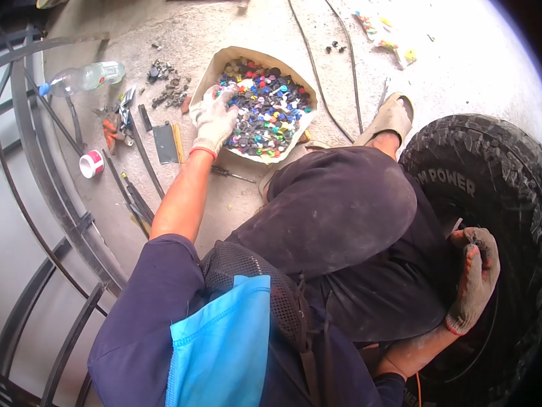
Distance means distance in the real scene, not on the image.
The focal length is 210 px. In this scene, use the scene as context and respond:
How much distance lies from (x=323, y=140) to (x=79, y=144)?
100.2 centimetres

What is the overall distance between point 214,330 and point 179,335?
0.117ft

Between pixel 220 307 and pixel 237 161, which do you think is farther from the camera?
pixel 237 161

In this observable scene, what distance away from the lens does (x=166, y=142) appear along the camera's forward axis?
612 millimetres

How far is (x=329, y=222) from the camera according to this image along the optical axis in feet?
0.78

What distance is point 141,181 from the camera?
0.72 meters

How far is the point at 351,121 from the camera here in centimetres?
54.7

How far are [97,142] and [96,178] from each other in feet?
0.66

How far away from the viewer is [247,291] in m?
0.17

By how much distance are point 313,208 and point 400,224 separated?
0.377 feet

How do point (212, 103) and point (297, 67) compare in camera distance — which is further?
point (297, 67)

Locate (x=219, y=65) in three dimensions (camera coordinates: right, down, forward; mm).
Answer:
(-127, -373, 455)

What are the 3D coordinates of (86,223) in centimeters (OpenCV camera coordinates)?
(-101.3, 10.1, 80.0)

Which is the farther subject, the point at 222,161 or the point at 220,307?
the point at 222,161

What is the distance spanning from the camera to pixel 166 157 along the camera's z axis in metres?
0.65

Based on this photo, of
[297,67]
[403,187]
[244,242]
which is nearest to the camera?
[403,187]

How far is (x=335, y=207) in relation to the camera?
235 millimetres

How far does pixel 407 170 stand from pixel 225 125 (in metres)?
0.46

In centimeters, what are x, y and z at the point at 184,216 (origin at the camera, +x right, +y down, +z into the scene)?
(-15.1, 2.2, 33.9)

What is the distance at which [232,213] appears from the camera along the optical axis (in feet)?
2.49

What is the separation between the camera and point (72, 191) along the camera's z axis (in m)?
0.72

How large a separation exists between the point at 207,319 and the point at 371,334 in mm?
331

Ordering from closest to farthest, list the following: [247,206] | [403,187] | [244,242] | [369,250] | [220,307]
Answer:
[220,307]
[403,187]
[369,250]
[244,242]
[247,206]
